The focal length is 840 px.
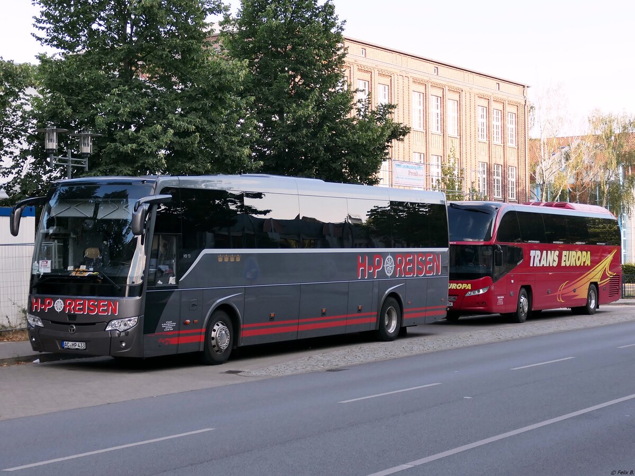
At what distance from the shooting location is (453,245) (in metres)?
25.8

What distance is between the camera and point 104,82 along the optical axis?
2291cm

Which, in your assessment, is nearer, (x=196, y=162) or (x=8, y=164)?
(x=196, y=162)

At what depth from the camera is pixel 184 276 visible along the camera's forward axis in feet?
49.1

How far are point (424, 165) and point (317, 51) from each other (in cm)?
2458

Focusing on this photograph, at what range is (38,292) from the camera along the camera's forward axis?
14812 mm

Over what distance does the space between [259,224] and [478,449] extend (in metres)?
9.41

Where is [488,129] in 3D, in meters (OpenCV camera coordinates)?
(13.13, -8.30, 64.12)

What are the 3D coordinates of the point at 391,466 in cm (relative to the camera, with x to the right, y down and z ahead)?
(65, 199, 726)

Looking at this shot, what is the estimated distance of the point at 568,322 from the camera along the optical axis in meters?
26.8

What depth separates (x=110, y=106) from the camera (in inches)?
880

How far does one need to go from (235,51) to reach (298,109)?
4.42 m

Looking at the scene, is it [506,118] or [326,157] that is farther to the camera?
[506,118]

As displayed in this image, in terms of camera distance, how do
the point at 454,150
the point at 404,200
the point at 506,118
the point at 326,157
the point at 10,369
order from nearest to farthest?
the point at 10,369, the point at 404,200, the point at 326,157, the point at 454,150, the point at 506,118

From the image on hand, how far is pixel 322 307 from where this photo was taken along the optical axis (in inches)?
723

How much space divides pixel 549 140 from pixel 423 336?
5354 cm

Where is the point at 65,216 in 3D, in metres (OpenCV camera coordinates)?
(-4.46, -0.38, 14.80)

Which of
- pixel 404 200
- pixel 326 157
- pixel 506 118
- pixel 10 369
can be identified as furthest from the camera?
pixel 506 118

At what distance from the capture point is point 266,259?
55.4ft

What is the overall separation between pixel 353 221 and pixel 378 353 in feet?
10.5

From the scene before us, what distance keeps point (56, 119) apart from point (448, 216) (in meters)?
12.1

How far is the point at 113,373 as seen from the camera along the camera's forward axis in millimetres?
14719
